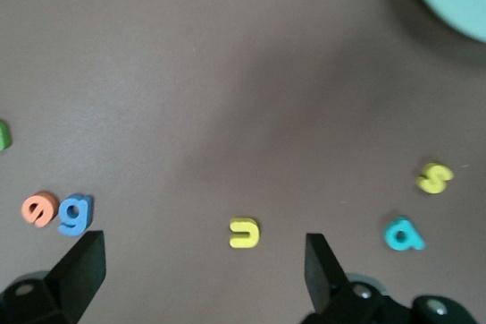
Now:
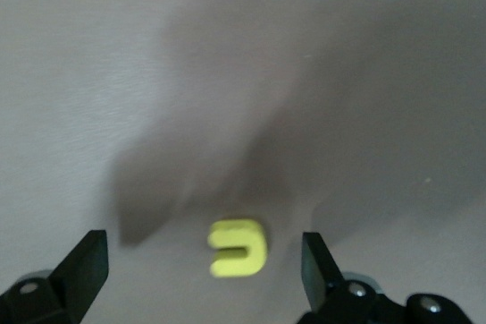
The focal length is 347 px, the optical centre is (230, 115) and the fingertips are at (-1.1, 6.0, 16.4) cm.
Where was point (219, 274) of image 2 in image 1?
[234, 246]
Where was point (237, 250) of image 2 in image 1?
[245, 233]
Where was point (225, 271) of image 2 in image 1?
[237, 244]
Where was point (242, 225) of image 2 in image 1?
[247, 220]
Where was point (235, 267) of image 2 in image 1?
[243, 242]
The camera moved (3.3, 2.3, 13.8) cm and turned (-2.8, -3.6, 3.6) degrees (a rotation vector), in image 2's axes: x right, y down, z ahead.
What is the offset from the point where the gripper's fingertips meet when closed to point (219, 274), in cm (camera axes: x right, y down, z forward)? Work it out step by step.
In image 1: (234, 246)
Lens distortion: small
Without the rotation = (234, 246) rotated by (2.8, 3.6, -3.6) degrees = (263, 226)
Shift in y = 226 - 274 = -48 px
Pixels from centre = 226 - 115 = 111 px
Depth = (focal length * move down - pixels from centre * move ahead) / shift = (347 * 2.3 - 111 * 13.8) / (-48) = (798.1 - 1531.8) / (-48) = -733.7 / (-48) = 15.3 cm
Right of the camera = (x - centre x) * depth / focal length = (219 - 230) * 15.3 / 347 = -0.5 cm
Down from the camera = (y - centre y) * depth / focal length = (274 - 115) * 15.3 / 347 = 7.0 cm
From the fingertips = (right, down, depth) - fingertips = (-0.5, 7.0, 15.3) - (-1.1, 6.0, 16.4) = (0.6, 1.0, -1.1) cm
Would closing now pinch that exact spot? yes
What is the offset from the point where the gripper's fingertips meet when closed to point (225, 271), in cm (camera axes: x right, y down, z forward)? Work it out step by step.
In image 1: (237, 244)
Lens distortion: small
Without the rotation = (237, 244) rotated by (2.8, 3.6, -3.6) degrees = (266, 224)
Shift in y = 224 - 271 = -47 px
Pixels from centre = 224 - 115 = 109 px
Depth = (focal length * move down - pixels from centre * move ahead) / shift = (347 * 2.3 - 109 * 13.8) / (-47) = (798.1 - 1504.2) / (-47) = -706.1 / (-47) = 15.0 cm
Right of the camera = (x - centre x) * depth / focal length = (225 - 230) * 15.0 / 347 = -0.2 cm
Down from the camera = (y - centre y) * depth / focal length = (271 - 115) * 15.0 / 347 = 6.7 cm
From the fingertips = (right, down, depth) - fingertips = (-0.2, 6.7, 15.0) - (-1.1, 6.0, 16.4) = (0.9, 0.7, -1.4) cm
Would closing now pinch that exact spot? yes
